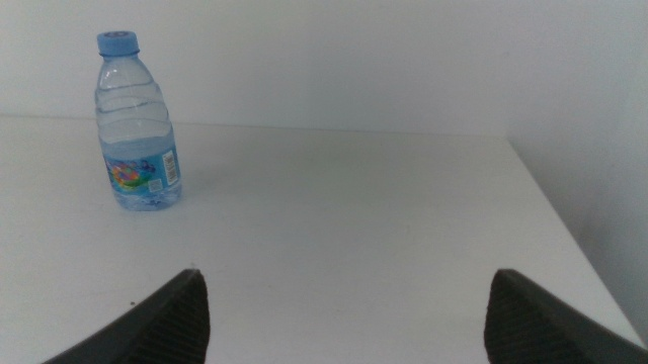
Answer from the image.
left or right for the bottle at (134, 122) Left.
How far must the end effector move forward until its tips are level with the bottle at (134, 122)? 29.5 centimeters.
